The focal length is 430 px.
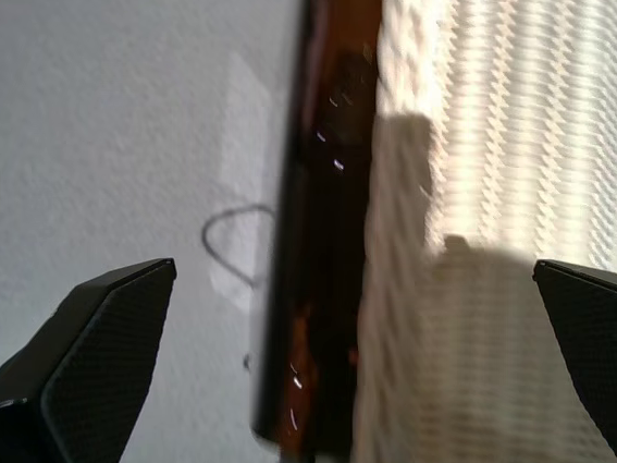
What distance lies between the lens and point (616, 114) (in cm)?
18.0

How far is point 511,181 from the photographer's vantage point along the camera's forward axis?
0.18m

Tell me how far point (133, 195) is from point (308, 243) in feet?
1.39

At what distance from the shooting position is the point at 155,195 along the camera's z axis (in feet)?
1.75

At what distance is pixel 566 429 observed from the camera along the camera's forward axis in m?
0.18

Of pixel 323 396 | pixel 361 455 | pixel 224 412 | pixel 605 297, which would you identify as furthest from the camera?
pixel 224 412

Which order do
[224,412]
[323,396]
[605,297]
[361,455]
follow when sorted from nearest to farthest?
[605,297] → [361,455] → [323,396] → [224,412]

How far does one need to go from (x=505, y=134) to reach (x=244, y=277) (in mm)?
409

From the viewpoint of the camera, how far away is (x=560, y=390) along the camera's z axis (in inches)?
6.97

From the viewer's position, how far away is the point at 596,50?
0.584 ft

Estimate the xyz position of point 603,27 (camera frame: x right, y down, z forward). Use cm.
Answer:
(12.4, -8.6, 17.8)

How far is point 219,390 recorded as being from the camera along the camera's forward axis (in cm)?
53.1

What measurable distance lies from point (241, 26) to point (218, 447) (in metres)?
0.53

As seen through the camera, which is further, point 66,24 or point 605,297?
point 66,24

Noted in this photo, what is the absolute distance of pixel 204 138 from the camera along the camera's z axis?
1.766 feet

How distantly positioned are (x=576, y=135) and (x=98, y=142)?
0.52 m

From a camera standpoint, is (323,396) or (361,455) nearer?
(361,455)

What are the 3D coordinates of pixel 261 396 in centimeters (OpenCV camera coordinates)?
(-2.1, 7.2, 18.8)

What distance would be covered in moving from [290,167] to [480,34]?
0.10 meters

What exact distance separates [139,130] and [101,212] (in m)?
0.11

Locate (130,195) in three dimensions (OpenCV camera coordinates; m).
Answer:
(-0.223, -0.045, 0.531)

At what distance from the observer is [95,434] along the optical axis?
0.07m

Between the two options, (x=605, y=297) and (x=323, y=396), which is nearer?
(x=605, y=297)
